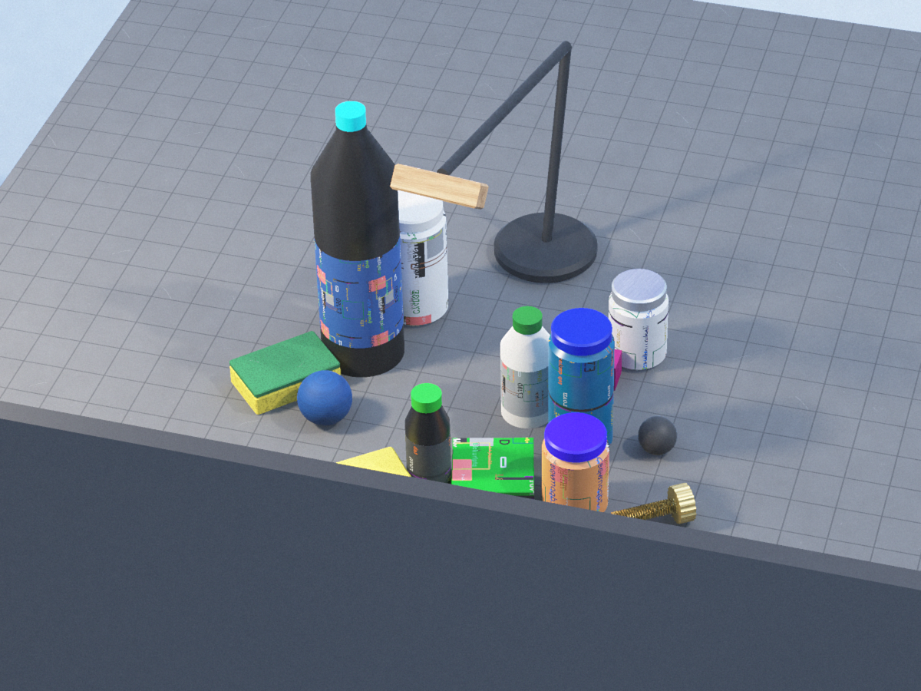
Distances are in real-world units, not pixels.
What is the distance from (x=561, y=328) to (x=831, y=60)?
0.786m

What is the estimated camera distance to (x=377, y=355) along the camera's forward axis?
2924mm

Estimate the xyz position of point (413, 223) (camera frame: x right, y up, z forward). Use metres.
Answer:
(-0.049, 0.127, 2.911)

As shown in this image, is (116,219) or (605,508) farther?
(116,219)

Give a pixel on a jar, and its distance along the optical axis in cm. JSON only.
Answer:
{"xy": [423, 259], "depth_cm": 293.9}

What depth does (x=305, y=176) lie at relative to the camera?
126.55 inches

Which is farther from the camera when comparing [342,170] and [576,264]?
[576,264]

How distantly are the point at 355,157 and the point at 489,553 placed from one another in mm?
718

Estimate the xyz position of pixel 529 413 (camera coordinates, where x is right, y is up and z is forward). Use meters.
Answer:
(0.070, -0.069, 2.859)

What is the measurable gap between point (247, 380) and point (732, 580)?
902mm

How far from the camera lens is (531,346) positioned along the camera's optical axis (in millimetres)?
2813

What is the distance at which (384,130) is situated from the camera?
129.24 inches

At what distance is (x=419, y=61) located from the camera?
339.1 cm

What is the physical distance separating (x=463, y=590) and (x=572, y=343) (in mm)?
580

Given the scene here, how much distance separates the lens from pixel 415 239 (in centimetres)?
292.1

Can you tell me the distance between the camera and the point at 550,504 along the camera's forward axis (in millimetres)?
2140

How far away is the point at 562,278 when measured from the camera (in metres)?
3.048

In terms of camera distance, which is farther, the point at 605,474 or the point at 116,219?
the point at 116,219
